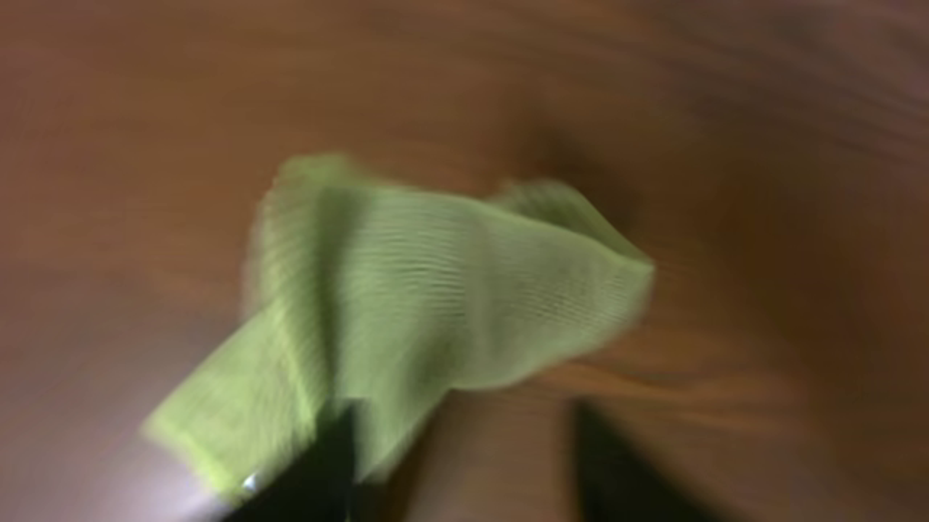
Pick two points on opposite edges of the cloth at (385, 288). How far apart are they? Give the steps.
Real size ≈ 27.8 cm
Opposite edges: (147, 428), (561, 185)
Size in pixels = √((561 − 147)² + (428 − 185)²) = 480 px
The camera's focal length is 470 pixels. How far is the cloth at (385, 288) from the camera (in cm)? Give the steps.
Depth = focal length × real size / size in pixels = 470 × 27.8 / 480 = 27.2 cm
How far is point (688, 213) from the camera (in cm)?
29.0
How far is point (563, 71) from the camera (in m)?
0.30
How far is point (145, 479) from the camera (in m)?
0.26
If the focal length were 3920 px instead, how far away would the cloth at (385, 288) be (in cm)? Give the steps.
Depth = focal length × real size / size in pixels = 3920 × 27.8 / 480 = 227.0 cm
